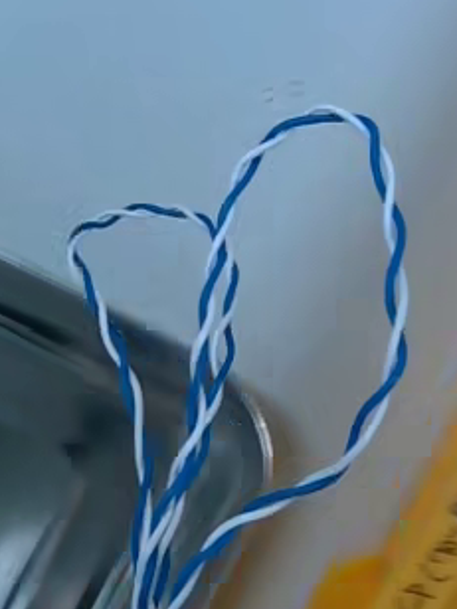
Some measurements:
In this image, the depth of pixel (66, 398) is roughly 268 mm.
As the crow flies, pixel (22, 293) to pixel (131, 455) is 68 mm.
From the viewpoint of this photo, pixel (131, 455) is 271 mm away.
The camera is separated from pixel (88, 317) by 261 mm.
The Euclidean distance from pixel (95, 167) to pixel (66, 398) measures 80 mm.
